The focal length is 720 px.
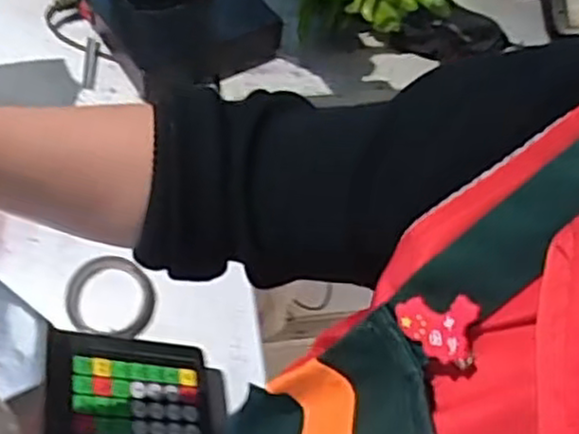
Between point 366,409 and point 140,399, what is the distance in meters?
0.35

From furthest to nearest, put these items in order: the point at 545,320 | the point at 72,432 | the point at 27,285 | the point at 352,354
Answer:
1. the point at 27,285
2. the point at 72,432
3. the point at 352,354
4. the point at 545,320

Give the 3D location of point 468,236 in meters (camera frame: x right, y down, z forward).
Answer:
(0.067, 0.007, 0.275)

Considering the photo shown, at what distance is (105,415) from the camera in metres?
0.60

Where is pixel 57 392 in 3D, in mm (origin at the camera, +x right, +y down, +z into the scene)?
(-186, 140, 577)

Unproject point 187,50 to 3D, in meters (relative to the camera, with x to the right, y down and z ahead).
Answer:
(-0.131, -0.212, 0.903)

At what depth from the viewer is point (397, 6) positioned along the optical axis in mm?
967

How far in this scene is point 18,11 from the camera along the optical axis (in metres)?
0.99

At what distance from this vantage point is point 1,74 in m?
0.93

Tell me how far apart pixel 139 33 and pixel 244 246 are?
1.737 ft

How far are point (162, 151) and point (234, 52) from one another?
1.806 ft

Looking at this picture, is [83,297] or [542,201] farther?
[83,297]

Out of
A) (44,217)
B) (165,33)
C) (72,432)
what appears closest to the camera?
(44,217)

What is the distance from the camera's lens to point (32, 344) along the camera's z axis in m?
0.57

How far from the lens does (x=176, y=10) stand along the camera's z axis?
2.883ft

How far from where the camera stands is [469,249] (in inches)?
10.81

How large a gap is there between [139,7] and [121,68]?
92 millimetres

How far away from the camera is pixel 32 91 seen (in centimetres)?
93.3

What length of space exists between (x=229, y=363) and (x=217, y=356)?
14mm

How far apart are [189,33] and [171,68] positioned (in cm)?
5.1

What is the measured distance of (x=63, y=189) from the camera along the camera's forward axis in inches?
15.39

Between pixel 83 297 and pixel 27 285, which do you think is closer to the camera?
pixel 83 297

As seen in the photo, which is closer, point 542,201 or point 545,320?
point 545,320
